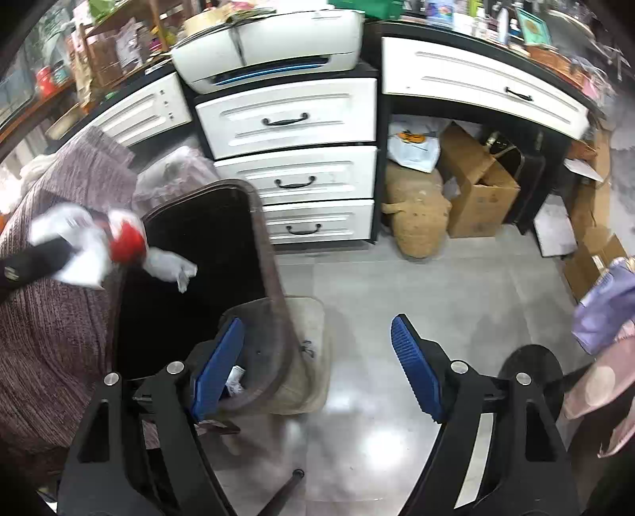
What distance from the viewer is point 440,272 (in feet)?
2.616

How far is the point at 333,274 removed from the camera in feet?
2.747

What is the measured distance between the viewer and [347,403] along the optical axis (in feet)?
1.918

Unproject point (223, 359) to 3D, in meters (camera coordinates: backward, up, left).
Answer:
(-0.086, -0.041, 0.038)

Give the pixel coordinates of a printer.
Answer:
[270, 43]

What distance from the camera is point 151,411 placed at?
56 mm

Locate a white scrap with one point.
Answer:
(237,377)

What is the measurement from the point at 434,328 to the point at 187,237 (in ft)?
2.327

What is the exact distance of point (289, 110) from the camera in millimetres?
491

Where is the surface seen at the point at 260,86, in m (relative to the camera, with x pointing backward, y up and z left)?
(-0.438, 0.381, 0.130)

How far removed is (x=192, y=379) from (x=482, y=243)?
1069 mm

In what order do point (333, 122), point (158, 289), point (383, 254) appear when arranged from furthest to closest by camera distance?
point (383, 254)
point (333, 122)
point (158, 289)

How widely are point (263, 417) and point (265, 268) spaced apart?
57.7 centimetres

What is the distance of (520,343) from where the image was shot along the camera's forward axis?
1.929 feet

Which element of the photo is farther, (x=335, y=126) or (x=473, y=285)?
(x=473, y=285)

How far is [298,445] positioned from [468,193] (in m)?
0.942

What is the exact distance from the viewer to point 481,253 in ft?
2.701

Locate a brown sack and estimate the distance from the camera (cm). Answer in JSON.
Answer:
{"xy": [416, 214], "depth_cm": 70.7}

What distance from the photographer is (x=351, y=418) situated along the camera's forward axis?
1.827 feet
